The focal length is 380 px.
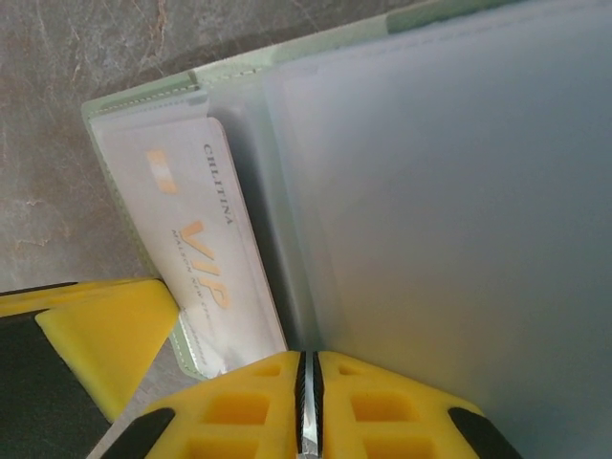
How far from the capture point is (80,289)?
0.123 meters

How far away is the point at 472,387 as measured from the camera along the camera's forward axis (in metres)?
0.068

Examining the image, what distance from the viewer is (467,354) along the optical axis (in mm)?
66

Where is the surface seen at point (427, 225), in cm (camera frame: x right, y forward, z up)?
(1.9, 6.0, 0.0)

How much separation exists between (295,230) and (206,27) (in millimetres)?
47

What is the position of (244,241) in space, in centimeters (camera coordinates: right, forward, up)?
(-1.5, 8.3, -0.3)

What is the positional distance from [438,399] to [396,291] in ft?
0.068

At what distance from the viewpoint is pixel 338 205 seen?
0.227 ft

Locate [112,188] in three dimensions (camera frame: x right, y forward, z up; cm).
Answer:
(-7.0, 13.2, 1.3)

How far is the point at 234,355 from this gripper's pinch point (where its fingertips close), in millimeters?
27

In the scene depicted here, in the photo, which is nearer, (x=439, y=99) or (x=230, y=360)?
(x=439, y=99)

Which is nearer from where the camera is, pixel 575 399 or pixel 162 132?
pixel 575 399

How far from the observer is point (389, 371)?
3.07 inches

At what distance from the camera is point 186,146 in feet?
0.273

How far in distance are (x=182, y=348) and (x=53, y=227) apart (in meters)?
0.102

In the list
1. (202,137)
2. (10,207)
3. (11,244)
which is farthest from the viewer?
(11,244)

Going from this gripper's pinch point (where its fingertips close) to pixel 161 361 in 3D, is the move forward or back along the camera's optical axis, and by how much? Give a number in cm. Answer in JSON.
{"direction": "forward", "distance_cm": 7.7}

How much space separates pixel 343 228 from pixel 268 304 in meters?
0.030

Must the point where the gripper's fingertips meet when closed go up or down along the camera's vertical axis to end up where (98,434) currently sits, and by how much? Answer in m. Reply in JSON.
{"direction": "down", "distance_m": 0.019}

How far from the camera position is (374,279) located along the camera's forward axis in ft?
0.233

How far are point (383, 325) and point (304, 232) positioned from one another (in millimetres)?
24

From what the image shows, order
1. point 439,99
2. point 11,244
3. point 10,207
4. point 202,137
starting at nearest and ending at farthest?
1. point 439,99
2. point 202,137
3. point 10,207
4. point 11,244

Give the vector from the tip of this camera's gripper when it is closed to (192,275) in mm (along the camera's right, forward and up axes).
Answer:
(-33, 12, 21)

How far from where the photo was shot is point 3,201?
0.217 m

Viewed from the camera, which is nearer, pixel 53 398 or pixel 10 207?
pixel 53 398

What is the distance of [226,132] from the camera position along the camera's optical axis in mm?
77
